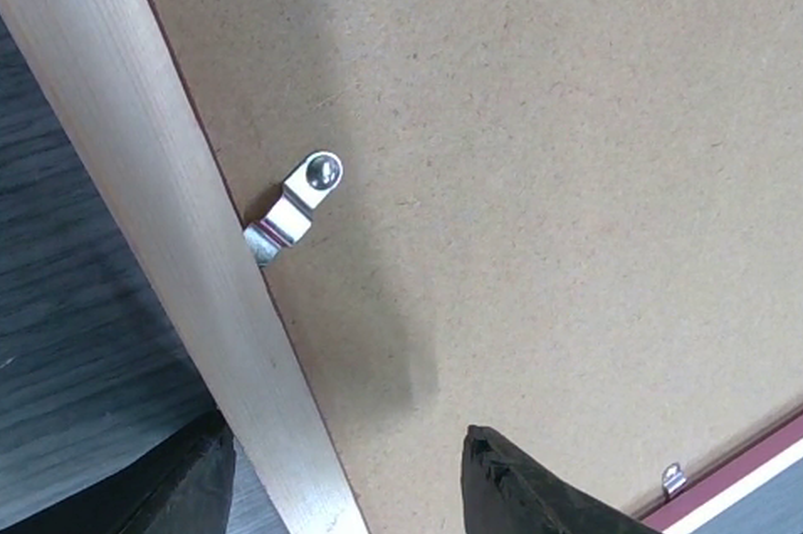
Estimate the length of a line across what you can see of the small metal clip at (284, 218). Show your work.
True size: about 2.2 cm
Edges: (256, 255), (335, 155)
Apparent size = sqrt((335 - 256)^2 + (255 - 155)^2) = 127 px
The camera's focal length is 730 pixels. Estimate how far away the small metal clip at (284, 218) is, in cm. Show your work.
Depth = focal length * true size / apparent size = 730 * 2.2 / 127 = 12.6 cm
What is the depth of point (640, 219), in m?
0.170
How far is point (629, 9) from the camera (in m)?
0.132
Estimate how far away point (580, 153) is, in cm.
14.9
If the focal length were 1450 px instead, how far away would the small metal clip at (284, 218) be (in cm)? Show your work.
Depth = focal length * true size / apparent size = 1450 * 2.2 / 127 = 25.1 cm
